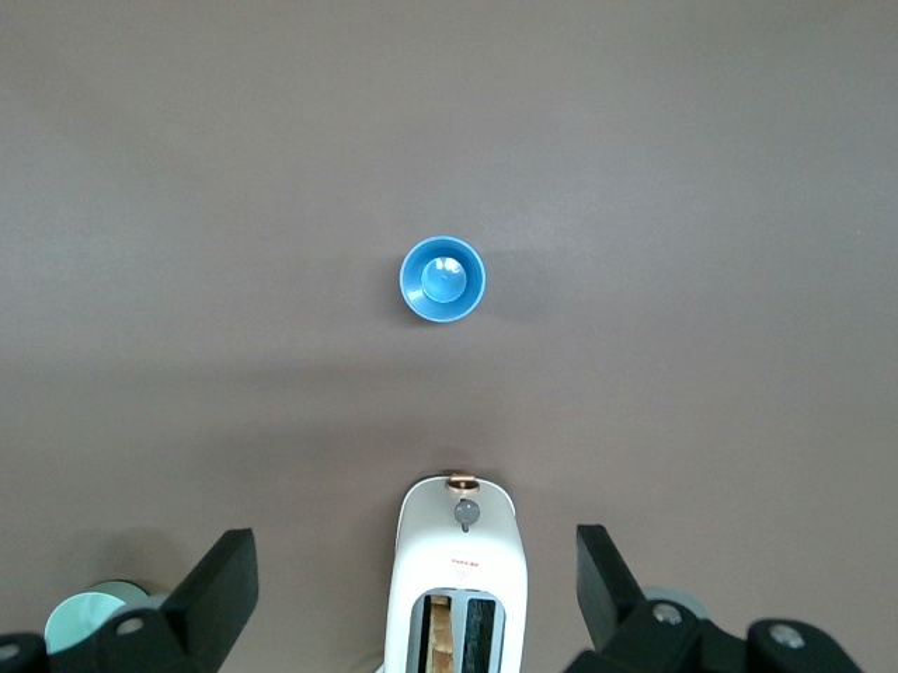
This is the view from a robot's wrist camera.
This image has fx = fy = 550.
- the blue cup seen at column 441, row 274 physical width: 9.5 centimetres
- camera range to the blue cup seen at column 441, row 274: 61.6 centimetres
